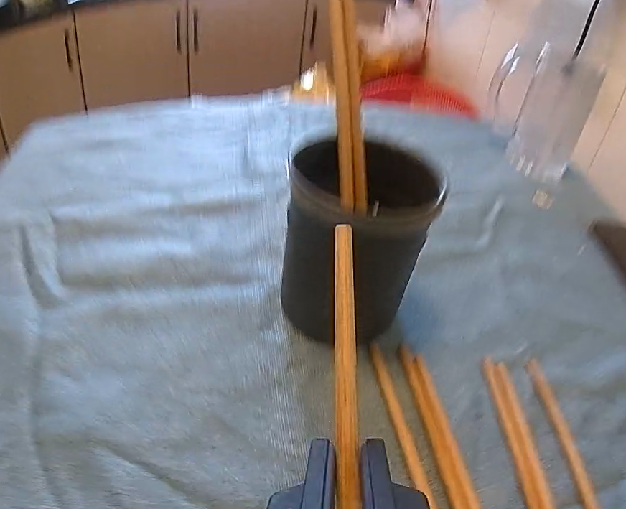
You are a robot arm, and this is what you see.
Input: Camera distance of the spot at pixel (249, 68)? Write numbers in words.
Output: One hundred thirty-eight centimetres
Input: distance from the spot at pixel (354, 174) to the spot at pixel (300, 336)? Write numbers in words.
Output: Ten centimetres
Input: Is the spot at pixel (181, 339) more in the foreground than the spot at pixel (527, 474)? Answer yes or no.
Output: No
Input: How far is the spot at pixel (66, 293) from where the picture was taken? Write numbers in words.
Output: Twenty-eight centimetres
